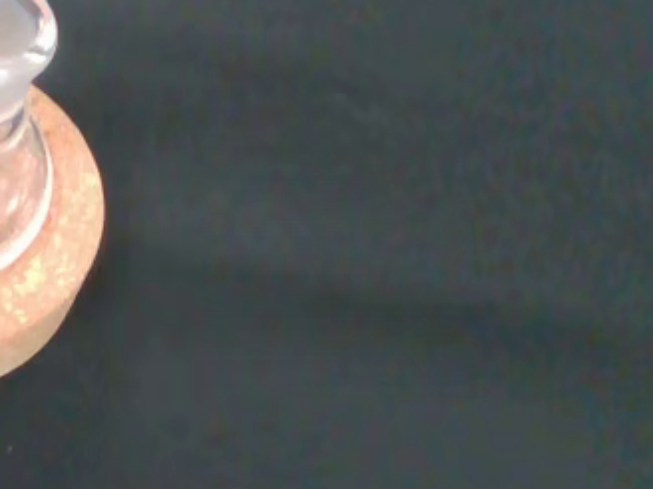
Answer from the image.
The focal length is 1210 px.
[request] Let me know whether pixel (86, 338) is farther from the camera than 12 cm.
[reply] Yes.
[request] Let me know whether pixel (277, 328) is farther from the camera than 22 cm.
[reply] Yes.
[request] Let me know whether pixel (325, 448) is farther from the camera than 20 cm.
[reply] Yes.
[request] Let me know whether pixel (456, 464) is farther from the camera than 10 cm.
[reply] Yes.
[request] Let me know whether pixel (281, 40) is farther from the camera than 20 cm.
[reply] Yes.
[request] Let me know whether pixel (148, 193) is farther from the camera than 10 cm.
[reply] Yes.
